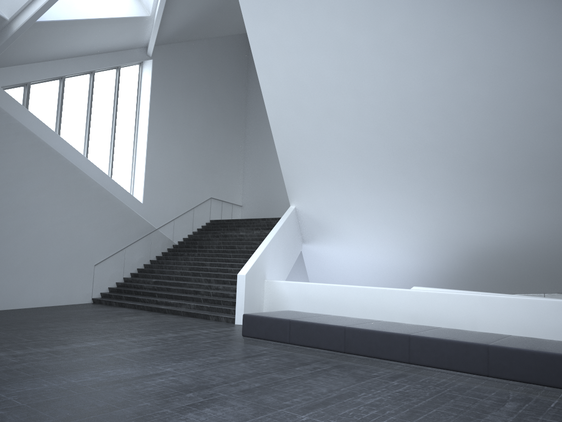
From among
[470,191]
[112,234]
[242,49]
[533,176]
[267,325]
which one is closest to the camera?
[267,325]

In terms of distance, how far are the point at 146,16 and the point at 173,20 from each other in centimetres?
204

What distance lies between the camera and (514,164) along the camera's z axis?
1098 centimetres

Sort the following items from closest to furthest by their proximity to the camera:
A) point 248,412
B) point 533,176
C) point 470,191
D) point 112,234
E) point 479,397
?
point 248,412 → point 479,397 → point 533,176 → point 470,191 → point 112,234

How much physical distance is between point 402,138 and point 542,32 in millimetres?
4341

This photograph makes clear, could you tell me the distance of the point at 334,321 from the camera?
29.0ft

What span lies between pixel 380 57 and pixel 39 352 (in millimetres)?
9016

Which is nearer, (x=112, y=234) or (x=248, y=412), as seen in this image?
(x=248, y=412)

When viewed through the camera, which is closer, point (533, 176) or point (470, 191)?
point (533, 176)

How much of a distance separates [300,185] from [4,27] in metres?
9.67

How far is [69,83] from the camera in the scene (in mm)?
16458

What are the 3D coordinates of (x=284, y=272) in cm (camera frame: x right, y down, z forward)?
(10, 210, 1659)

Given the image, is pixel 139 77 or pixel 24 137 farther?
pixel 139 77

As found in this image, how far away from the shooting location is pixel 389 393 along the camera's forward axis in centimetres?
617

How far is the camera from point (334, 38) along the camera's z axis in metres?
11.4

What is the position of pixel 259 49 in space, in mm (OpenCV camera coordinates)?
(-573, -4381, 13194)

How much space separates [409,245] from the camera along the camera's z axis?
15677 millimetres

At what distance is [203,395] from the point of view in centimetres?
571

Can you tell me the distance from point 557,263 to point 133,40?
15475mm

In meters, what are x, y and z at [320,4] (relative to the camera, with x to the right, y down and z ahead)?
(0.90, -4.66, 10.97)

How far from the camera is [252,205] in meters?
26.6

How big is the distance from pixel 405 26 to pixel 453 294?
231 inches

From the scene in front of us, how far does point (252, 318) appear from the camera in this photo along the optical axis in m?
9.41
